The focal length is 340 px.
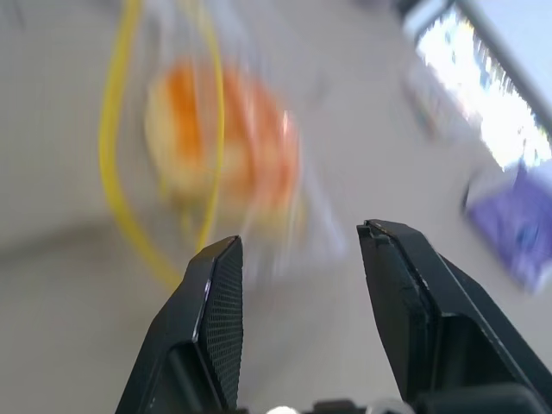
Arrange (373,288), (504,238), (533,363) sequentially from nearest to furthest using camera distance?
(533,363) < (373,288) < (504,238)

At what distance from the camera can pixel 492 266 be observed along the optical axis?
1.169 ft

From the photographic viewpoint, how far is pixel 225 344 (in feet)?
0.243

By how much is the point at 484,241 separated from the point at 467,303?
33.8cm

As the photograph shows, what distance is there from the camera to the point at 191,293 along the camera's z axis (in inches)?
2.75

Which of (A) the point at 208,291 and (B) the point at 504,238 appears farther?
(B) the point at 504,238

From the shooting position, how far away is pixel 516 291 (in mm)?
357

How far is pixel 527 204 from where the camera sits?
34.4 cm

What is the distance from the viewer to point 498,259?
349 millimetres

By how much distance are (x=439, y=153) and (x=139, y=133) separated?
14.84 inches

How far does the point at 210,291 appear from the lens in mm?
71

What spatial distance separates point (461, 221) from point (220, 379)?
1.258 feet

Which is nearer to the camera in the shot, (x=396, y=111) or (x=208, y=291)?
(x=208, y=291)

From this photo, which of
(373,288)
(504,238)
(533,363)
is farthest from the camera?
(504,238)

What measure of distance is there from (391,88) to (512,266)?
0.246 m

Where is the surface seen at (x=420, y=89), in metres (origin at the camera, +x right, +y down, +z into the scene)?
(0.210, -0.166, 0.483)

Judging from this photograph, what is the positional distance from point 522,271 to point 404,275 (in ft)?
1.194

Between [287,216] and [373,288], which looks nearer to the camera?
[373,288]

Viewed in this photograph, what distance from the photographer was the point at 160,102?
0.647ft

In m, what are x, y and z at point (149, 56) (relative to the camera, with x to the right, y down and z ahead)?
(-0.075, -0.091, 0.206)

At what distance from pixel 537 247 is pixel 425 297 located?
0.359m

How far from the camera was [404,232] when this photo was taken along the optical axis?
7.9 centimetres

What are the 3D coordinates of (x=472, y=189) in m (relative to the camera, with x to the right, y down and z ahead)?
(0.232, -0.019, 0.394)
